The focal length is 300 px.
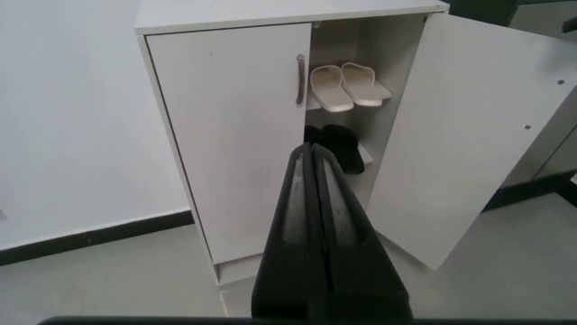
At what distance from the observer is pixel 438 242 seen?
700 mm

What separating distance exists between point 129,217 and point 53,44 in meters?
0.53

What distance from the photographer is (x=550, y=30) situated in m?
0.58

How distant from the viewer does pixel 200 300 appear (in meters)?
0.83

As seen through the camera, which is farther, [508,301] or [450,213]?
[508,301]

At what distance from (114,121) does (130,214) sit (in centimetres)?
33.6

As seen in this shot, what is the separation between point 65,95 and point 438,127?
77.7 centimetres

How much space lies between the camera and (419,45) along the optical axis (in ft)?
1.72

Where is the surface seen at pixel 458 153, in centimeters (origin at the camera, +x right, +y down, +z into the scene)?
(32.5, -2.2, 56.2)

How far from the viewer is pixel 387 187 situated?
0.73 meters

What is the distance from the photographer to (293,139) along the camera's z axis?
55.6 centimetres

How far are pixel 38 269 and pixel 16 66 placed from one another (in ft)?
2.06

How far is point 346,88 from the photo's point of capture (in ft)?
2.07

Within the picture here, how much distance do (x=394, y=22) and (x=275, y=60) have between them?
0.988 feet

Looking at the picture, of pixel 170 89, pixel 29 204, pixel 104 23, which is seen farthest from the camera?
pixel 29 204

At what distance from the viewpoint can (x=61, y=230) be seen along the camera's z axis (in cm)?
87.7

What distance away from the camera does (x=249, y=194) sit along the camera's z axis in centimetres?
61.9

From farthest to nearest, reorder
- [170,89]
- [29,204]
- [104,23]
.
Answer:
[29,204] → [104,23] → [170,89]

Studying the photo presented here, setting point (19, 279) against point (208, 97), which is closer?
point (208, 97)

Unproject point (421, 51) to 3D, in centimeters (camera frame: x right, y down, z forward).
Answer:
(23.8, -20.0, 52.5)

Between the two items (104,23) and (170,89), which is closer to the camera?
(170,89)

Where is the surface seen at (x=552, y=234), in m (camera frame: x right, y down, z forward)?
(0.929, 0.245, 1.032)

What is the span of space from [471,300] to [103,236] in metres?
1.13
